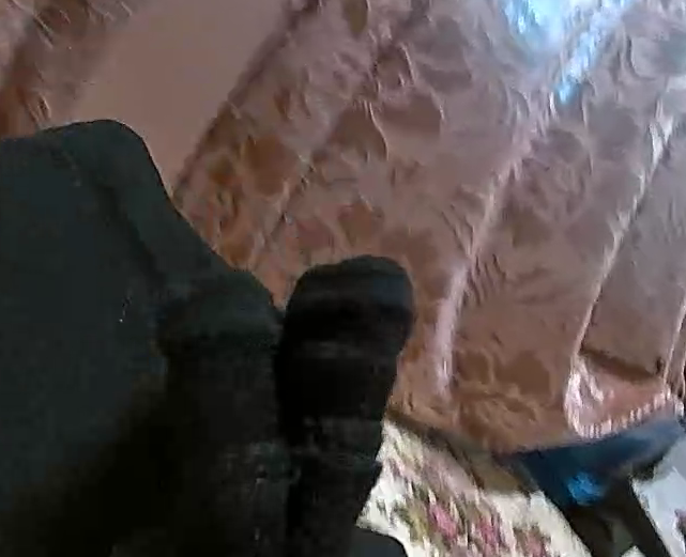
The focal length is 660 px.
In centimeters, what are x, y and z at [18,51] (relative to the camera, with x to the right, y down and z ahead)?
(-26.6, -19.7, 48.4)

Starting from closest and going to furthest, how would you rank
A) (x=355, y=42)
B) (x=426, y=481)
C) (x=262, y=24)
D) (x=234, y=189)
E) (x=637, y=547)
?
(x=262, y=24)
(x=355, y=42)
(x=234, y=189)
(x=426, y=481)
(x=637, y=547)

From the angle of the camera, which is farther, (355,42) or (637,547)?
(637,547)

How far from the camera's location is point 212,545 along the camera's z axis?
8.7 cm

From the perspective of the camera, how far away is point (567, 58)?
0.607 m

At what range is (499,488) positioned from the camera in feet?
2.797

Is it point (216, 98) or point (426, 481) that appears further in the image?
point (426, 481)

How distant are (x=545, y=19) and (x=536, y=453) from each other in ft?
2.119

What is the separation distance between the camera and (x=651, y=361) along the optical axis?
0.907m

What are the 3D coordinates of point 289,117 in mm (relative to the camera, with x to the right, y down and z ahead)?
(-46, -146, 582)

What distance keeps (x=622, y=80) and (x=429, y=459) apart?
1.628ft

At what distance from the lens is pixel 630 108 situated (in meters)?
0.618

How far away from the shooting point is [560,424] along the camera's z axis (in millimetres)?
765

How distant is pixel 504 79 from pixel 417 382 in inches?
13.84

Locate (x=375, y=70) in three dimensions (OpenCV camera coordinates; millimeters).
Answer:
(35, -205, 626)

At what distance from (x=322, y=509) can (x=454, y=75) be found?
0.577m

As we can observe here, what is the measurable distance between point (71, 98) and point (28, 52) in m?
0.061

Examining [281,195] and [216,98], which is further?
[281,195]

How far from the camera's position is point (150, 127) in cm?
50.8

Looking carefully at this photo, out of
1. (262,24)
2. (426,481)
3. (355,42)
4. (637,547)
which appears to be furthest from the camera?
(637,547)

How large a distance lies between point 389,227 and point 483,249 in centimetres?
12.0

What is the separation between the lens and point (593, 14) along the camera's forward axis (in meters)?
0.590

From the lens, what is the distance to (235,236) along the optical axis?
0.668m
